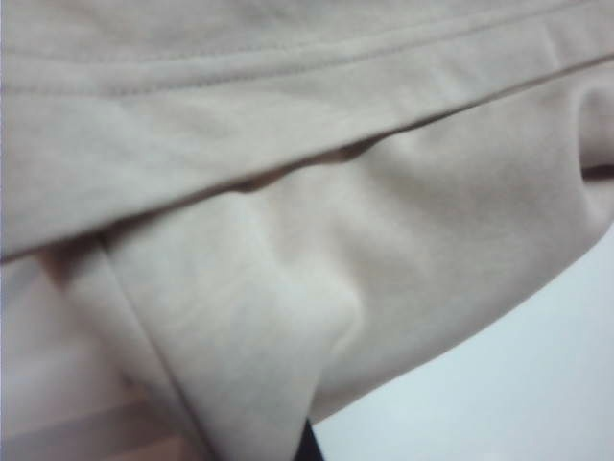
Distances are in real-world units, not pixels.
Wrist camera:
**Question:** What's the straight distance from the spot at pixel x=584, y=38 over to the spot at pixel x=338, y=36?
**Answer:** About 4.0 inches

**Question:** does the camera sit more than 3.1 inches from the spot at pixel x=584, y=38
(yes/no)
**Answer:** Yes

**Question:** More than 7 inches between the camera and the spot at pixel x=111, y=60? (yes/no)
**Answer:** No

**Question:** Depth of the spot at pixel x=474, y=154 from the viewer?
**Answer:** About 5.6 inches

